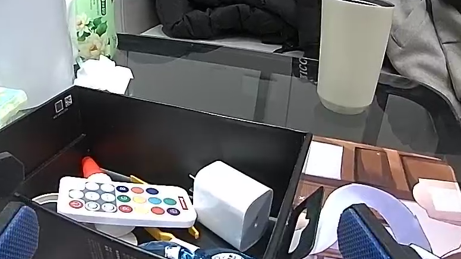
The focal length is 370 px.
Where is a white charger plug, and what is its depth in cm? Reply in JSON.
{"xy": [233, 211], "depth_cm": 19.9}
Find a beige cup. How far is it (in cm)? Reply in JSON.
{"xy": [353, 51], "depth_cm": 36.0}
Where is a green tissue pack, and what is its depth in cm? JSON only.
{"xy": [93, 18], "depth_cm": 50.8}
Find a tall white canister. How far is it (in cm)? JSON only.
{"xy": [16, 4], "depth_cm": 36.2}
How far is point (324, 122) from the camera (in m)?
0.377
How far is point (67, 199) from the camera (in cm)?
20.6
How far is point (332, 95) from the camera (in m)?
0.397
